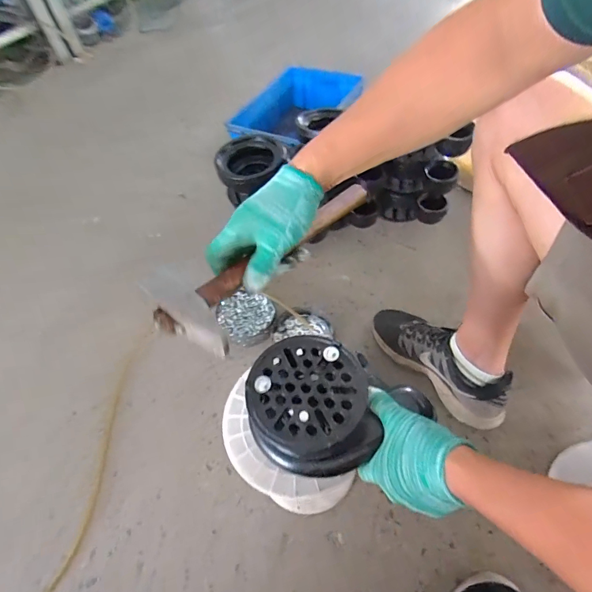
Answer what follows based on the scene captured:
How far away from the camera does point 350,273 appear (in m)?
0.90

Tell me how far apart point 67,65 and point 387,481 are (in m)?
2.18

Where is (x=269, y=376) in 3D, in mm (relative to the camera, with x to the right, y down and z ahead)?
(-31, 93, 438)

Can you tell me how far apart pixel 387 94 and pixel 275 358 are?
303 mm

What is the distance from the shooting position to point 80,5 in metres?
1.76

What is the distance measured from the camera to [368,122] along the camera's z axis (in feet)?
1.21

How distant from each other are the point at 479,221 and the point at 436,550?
499 millimetres

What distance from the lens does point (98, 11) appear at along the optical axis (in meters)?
1.93

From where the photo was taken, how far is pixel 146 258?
101.9 cm

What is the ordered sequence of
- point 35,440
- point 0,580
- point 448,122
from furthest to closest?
1. point 35,440
2. point 0,580
3. point 448,122

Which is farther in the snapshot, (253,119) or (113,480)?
(253,119)

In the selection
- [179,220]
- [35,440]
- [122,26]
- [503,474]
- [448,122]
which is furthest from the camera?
[122,26]

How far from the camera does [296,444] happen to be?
1.280 feet

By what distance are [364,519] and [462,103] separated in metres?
0.60

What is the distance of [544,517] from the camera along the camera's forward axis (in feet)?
0.82

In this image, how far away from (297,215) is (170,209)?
787 millimetres

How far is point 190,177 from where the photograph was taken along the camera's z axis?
134.3cm

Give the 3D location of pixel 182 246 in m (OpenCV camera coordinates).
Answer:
(-0.321, -0.140, 1.061)

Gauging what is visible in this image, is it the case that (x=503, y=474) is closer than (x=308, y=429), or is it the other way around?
(x=503, y=474)

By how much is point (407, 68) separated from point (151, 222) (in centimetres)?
83.7

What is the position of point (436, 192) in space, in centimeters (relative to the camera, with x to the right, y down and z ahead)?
(31.9, -23.4, 85.4)

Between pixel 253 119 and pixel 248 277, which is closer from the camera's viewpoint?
pixel 248 277

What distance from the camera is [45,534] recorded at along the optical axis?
0.63 metres
